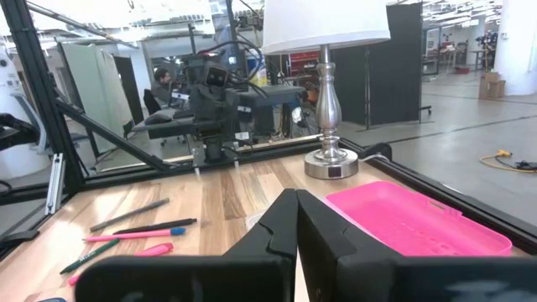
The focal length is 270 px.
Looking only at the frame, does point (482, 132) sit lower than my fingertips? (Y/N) N
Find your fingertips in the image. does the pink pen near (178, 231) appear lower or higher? lower
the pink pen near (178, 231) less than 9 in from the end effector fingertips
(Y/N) N
